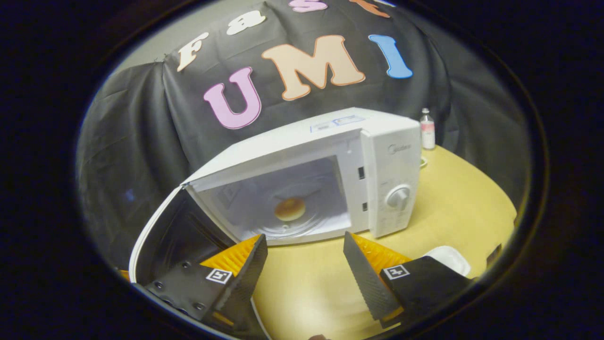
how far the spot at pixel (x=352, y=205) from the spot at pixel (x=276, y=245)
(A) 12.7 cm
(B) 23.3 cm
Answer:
B
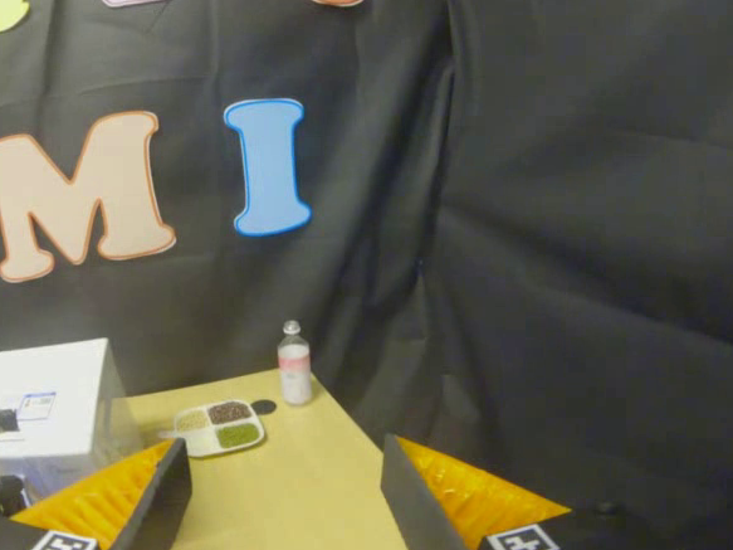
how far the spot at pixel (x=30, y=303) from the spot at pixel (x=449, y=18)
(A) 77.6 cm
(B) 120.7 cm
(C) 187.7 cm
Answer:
B
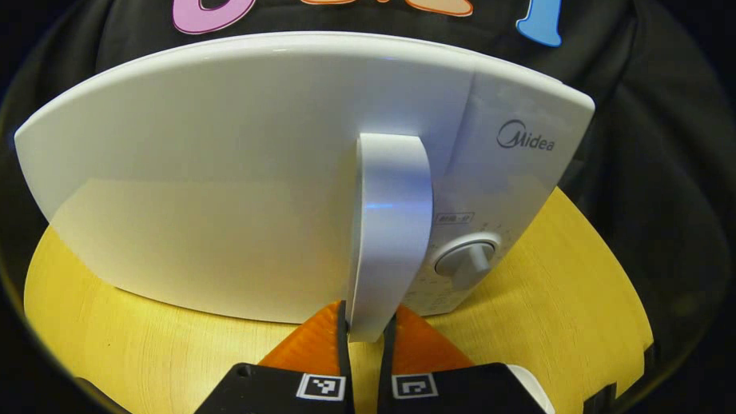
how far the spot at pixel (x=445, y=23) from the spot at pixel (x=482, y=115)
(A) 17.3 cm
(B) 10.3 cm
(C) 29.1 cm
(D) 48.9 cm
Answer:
D
